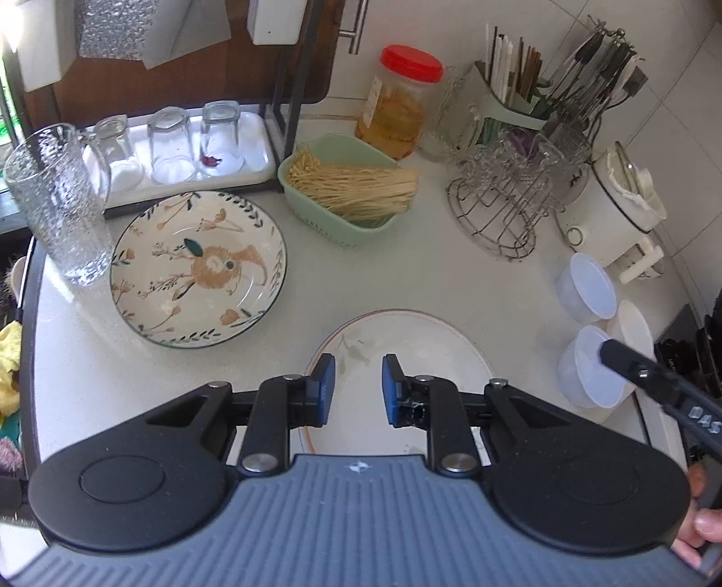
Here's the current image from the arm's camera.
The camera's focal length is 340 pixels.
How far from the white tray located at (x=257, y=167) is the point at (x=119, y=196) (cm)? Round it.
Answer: 18 cm
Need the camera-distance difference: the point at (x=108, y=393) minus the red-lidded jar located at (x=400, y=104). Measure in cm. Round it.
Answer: -20 cm
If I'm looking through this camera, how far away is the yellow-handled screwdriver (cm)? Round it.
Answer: not found
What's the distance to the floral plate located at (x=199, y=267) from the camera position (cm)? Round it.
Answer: 32 cm
